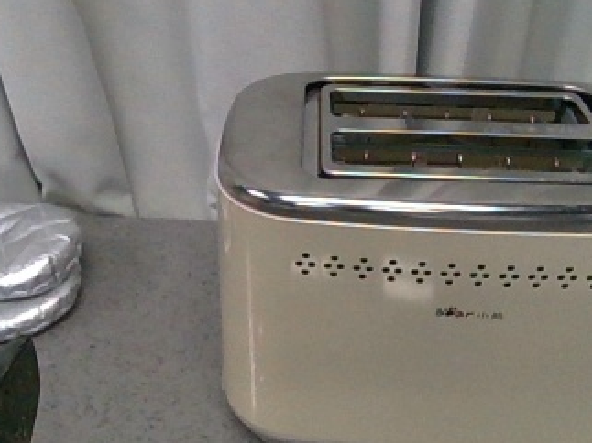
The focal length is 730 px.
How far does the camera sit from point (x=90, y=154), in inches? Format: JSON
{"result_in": 23.6}
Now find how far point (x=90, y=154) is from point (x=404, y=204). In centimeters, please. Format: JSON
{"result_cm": 35.5}
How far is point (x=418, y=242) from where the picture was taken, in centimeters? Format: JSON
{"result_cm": 33.1}
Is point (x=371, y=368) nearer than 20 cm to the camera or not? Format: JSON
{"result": false}
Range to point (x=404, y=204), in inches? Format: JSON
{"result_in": 12.7}
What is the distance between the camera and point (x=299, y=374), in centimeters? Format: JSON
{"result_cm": 38.7}
